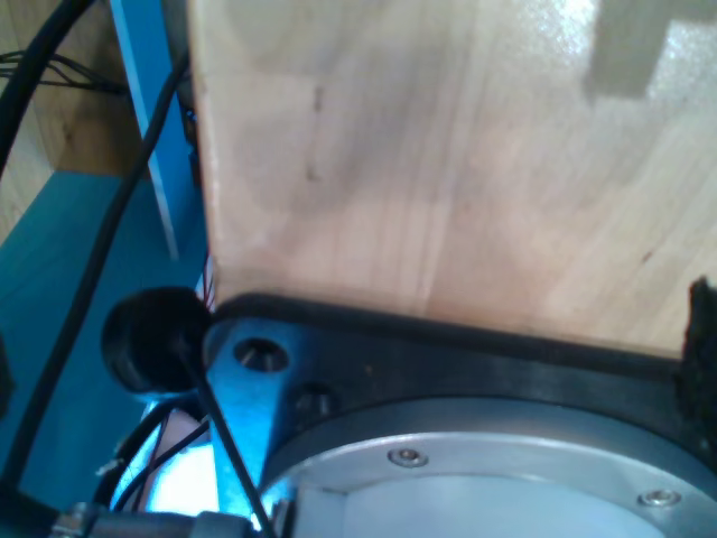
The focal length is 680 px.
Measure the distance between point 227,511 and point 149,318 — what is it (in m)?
0.066

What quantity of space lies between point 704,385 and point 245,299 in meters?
0.087

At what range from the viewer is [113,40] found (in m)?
1.076

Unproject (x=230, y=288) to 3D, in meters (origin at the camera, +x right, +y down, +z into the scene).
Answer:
(-0.025, 0.003, 0.133)

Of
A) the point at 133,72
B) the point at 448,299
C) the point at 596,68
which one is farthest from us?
the point at 133,72

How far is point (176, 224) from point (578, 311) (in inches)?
41.16

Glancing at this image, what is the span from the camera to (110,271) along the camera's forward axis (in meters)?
1.086

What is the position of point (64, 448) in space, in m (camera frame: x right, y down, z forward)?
(-0.356, 0.214, 0.841)

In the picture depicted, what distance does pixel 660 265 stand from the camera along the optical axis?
0.382ft

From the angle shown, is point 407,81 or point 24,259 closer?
point 407,81

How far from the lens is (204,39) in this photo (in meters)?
0.098

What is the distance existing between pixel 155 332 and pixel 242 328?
0.075 ft

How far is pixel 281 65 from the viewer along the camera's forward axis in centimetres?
9.9

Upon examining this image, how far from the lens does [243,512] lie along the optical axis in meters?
0.172

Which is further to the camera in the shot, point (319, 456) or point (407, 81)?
point (319, 456)

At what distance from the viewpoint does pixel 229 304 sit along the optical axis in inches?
5.33

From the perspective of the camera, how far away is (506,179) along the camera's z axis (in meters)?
0.108

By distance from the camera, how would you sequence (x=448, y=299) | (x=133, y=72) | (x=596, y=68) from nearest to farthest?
1. (x=596, y=68)
2. (x=448, y=299)
3. (x=133, y=72)

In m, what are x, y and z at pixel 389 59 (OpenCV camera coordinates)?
(0.005, -0.030, 0.097)

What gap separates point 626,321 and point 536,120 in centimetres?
4.7

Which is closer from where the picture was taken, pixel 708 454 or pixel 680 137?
pixel 680 137

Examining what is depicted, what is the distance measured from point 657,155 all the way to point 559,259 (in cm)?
2.4

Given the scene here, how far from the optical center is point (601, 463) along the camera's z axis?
138 millimetres
